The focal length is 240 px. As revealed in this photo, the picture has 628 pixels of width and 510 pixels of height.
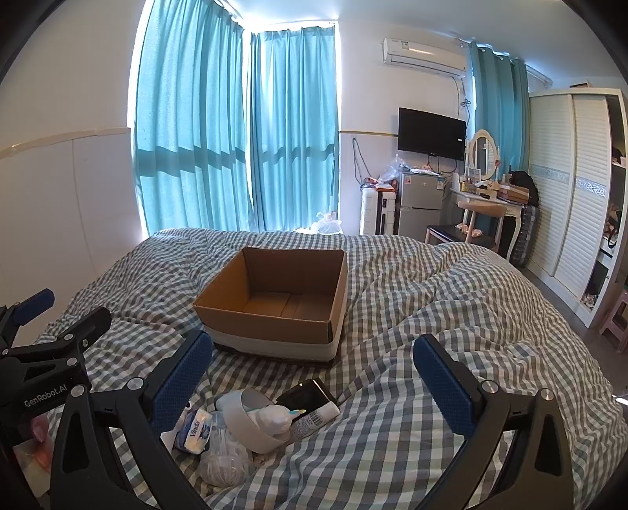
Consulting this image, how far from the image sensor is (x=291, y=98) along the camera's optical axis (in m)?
2.039

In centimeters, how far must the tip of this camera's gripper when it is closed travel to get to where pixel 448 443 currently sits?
15.3

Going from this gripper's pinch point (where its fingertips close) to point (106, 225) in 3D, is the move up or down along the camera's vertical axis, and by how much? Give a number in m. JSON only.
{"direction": "up", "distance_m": 0.185}

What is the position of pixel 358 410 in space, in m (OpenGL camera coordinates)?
(0.049, -0.162, -0.228)

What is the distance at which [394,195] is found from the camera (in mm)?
1893

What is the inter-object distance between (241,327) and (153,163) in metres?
1.211

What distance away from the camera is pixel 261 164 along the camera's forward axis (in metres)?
2.340

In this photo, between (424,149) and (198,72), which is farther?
(424,149)

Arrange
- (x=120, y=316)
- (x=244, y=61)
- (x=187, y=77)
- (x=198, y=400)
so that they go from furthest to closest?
(x=244, y=61)
(x=187, y=77)
(x=120, y=316)
(x=198, y=400)

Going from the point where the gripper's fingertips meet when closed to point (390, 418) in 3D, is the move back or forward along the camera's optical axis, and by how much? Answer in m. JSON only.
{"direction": "forward", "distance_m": 0.052}

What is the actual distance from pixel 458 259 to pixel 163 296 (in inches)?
30.87

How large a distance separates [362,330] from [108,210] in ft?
3.285

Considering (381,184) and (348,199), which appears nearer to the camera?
(381,184)

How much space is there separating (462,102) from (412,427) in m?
2.778

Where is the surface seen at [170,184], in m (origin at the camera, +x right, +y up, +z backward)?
(-0.842, 0.459, -1.186)

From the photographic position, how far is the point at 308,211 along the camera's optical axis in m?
2.553

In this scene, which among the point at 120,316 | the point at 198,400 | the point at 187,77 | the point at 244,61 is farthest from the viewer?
the point at 244,61

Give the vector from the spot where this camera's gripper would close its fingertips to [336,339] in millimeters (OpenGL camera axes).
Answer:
(33, -77, -220)

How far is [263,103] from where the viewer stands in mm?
2067

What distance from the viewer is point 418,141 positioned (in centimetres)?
193.9

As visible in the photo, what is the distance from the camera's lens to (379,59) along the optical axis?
65.86 inches

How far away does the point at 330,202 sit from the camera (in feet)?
8.153

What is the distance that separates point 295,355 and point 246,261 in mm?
241

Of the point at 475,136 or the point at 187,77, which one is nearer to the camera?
the point at 187,77

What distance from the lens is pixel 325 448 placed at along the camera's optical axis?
0.176m

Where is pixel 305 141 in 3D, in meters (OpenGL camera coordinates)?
(-0.080, 1.226, -2.230)

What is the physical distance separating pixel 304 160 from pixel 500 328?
92.53 inches
